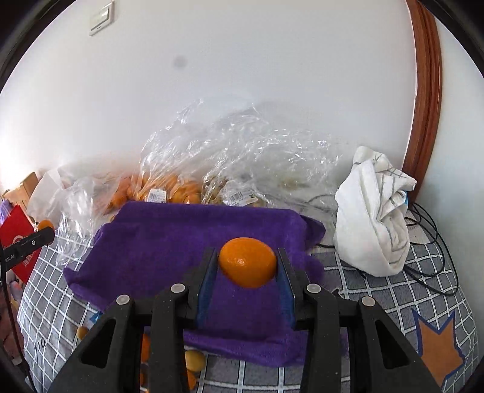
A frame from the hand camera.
To keep the part of the towel at (142, 253) in the shot while discarding one half, left or right, which half goes?
[A] left
[B] right
=> B
If this photo were rotated a quarter turn clockwise, which part would the towel at (142, 253) end up in, bottom or top?
[A] top
[B] bottom
=> A
